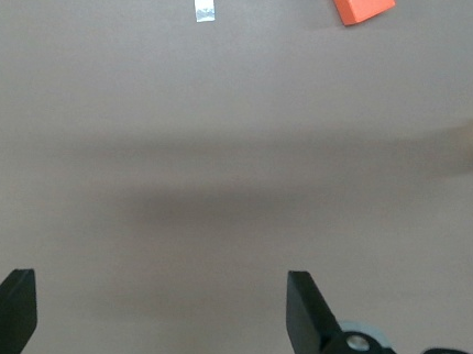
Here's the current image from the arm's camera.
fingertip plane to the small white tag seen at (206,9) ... 400 mm
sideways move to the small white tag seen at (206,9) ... Right 31 mm
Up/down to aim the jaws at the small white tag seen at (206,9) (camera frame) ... Up
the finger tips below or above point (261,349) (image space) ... Above
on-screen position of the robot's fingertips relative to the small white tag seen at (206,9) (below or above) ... Below
